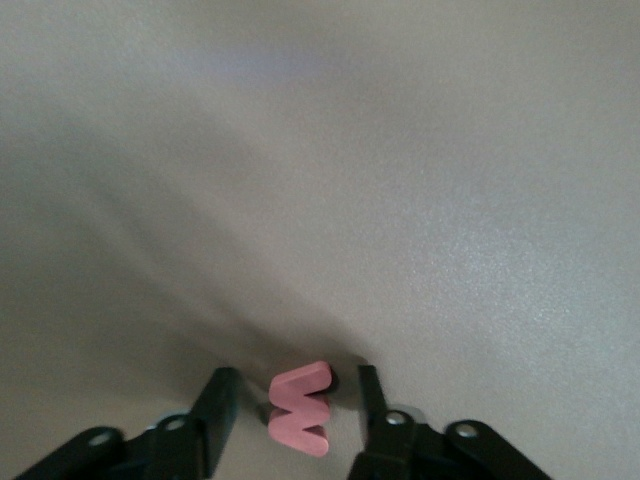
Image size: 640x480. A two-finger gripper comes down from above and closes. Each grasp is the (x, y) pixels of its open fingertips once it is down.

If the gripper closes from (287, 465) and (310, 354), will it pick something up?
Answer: No

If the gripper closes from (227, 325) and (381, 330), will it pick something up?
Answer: No

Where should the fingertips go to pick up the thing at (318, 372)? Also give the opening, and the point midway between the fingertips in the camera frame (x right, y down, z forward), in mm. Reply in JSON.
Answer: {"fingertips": [[241, 406], [355, 406]], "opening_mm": 46, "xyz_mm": [-9, 67, 157]}

